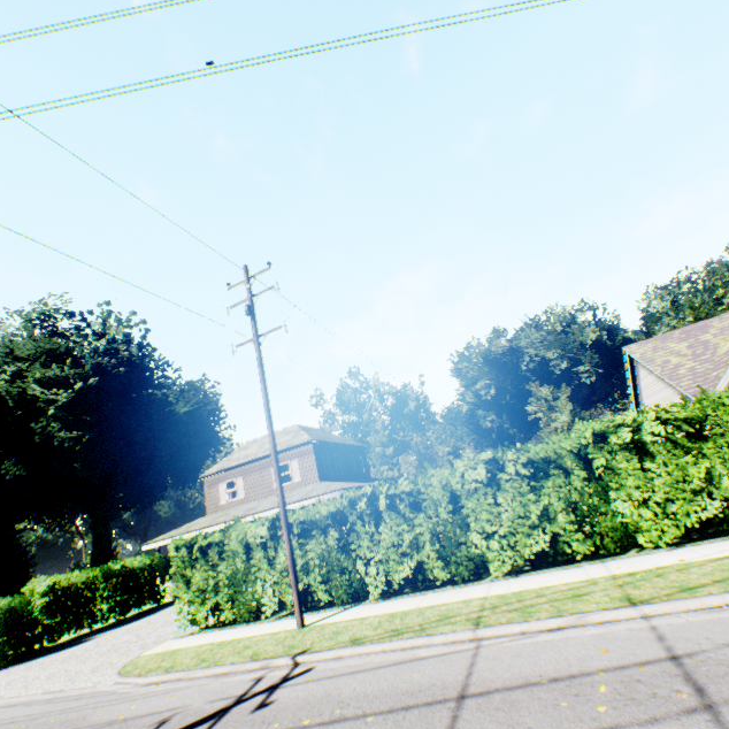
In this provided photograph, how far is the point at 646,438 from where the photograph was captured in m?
9.21

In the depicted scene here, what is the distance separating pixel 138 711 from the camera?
7.45 meters

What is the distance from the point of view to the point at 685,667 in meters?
4.42

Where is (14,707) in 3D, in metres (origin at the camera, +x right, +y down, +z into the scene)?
(-9.32, 9.17, 9.74)

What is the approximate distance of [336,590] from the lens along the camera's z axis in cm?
1120

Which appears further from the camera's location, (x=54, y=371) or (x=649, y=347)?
(x=54, y=371)

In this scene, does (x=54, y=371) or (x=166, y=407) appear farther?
(x=166, y=407)

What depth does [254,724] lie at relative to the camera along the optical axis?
224 inches

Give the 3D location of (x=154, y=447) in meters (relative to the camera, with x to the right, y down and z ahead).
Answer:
(-27.39, 11.05, 47.91)

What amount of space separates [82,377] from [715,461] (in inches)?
2071

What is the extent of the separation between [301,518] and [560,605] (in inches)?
294

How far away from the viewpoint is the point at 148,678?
902 cm

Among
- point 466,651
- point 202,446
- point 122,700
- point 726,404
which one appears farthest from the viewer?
point 202,446

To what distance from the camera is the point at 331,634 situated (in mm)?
8725

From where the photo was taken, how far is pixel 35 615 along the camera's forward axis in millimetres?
17348

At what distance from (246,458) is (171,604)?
10033 mm

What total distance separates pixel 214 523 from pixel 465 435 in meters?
45.9

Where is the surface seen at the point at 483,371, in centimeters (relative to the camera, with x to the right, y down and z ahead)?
(1765, 130, 5461)

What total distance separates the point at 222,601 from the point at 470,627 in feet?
30.5

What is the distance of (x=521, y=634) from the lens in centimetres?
645

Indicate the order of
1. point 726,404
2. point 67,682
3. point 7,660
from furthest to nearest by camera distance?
point 7,660, point 67,682, point 726,404

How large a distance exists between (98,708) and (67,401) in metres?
41.1

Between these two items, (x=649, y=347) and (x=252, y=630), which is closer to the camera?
(x=252, y=630)
